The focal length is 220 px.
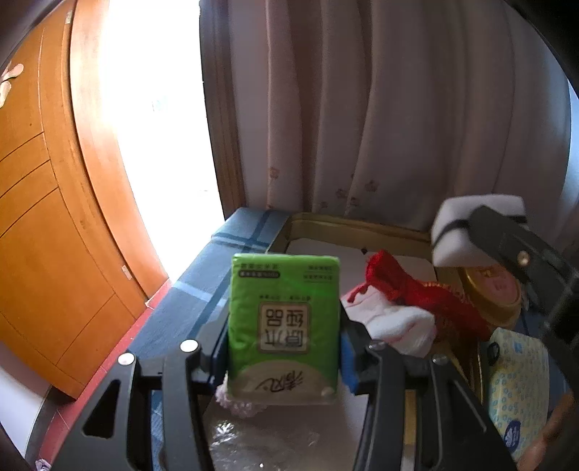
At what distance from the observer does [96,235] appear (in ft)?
2.396

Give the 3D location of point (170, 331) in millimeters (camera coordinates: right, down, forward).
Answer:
(-115, 87, 193)

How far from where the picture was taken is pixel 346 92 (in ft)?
0.675

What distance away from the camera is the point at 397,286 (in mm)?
140

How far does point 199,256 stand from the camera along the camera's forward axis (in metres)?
0.283

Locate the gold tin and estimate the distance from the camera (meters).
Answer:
[347,223], 0.258 meters

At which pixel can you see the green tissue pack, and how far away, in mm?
(284, 326), 89 mm

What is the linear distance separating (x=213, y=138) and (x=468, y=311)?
43.2 cm

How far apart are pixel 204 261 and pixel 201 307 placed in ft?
0.240

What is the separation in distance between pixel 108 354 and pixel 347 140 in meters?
1.359

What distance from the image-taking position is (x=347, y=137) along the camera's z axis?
24.7cm

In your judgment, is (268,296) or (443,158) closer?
(268,296)

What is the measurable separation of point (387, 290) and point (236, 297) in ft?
0.341

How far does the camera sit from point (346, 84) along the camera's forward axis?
0.199 m

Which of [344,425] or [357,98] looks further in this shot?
[357,98]

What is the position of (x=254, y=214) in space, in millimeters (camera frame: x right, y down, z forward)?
(-50, -51, 358)

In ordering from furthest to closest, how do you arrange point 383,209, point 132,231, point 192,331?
point 132,231 > point 383,209 > point 192,331

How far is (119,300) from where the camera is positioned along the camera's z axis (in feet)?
2.915

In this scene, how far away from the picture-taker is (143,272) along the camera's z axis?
105.4 centimetres
